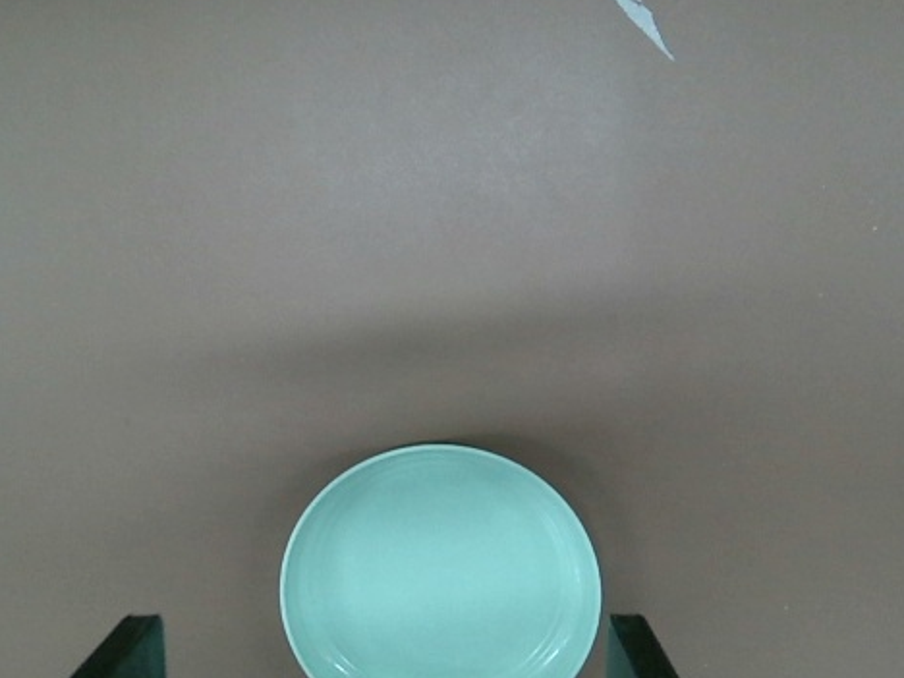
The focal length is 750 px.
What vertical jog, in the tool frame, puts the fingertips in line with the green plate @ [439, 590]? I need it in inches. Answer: Down by 5 in.
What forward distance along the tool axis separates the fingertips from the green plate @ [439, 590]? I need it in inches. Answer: ~12 in.
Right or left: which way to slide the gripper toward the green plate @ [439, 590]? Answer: Right.
